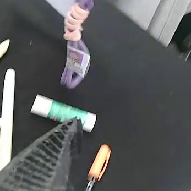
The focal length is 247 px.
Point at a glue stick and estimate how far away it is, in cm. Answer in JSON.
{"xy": [64, 112], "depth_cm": 30.6}
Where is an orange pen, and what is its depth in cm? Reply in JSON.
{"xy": [98, 164], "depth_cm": 29.3}
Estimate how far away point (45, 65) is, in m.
0.355
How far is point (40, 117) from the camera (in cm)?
30.8
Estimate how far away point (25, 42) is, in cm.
36.4
